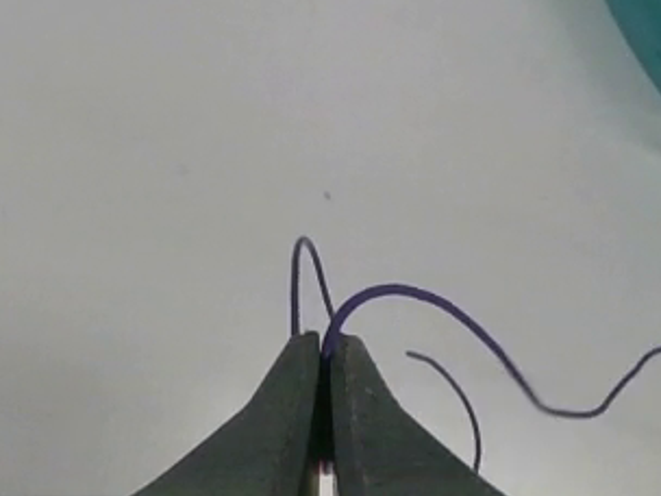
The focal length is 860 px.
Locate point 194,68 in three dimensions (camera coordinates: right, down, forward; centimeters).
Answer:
(-8.7, -10.9, 51.9)

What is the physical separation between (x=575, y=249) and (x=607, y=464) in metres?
0.132

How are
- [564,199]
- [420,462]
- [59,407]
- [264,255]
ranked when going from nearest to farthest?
[420,462] → [59,407] → [264,255] → [564,199]

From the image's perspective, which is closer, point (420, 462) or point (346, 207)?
point (420, 462)

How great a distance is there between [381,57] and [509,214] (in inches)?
5.04

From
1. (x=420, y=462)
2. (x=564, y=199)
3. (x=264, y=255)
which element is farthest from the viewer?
(x=564, y=199)

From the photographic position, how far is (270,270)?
1.629 feet

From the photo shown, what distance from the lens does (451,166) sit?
52.9 cm

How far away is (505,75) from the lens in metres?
0.549

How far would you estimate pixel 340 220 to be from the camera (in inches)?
20.07

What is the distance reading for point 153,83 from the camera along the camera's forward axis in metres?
0.513

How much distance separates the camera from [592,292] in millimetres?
525

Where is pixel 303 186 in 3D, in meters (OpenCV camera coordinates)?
(-0.020, -0.036, 0.511)

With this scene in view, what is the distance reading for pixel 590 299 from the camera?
1.717 ft

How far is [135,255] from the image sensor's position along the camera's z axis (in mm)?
487

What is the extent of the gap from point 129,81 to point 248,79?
0.072m

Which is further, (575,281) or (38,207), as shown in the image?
(575,281)

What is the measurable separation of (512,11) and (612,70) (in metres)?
0.077

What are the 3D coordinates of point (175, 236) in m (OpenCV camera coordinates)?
(-0.094, -0.006, 0.493)

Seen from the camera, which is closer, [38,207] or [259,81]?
[38,207]

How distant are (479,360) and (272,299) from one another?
128mm

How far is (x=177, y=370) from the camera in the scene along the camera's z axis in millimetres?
475

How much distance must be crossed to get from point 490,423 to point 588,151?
0.613ft
